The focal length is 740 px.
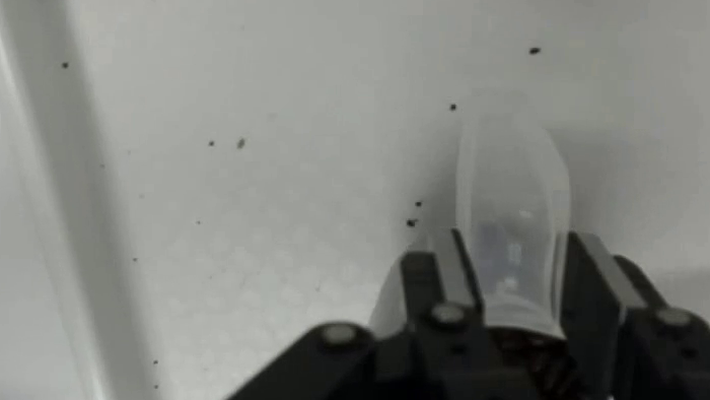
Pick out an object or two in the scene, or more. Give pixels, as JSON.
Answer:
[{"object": "handle", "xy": [512, 187]}]

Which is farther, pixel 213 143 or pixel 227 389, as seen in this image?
pixel 227 389

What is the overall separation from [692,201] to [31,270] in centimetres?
26.8

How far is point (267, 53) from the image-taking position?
27.3 cm

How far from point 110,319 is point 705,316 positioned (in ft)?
0.764

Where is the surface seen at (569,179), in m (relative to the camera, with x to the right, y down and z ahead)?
(0.077, -0.008, 0.266)

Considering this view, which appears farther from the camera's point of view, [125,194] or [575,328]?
[125,194]

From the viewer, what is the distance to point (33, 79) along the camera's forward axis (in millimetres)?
279

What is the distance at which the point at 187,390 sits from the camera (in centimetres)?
32.5

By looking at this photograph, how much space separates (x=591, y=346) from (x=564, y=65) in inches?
5.45

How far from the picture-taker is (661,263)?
270 mm

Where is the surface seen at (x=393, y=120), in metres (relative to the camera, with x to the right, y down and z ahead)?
(0.014, -0.029, 0.273)

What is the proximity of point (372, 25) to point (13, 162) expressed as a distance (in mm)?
142

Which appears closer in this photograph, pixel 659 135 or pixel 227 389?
pixel 659 135

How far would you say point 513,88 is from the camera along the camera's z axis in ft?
0.858

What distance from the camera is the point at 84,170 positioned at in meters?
0.297

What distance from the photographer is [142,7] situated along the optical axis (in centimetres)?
27.6

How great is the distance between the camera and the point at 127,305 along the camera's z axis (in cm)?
31.4
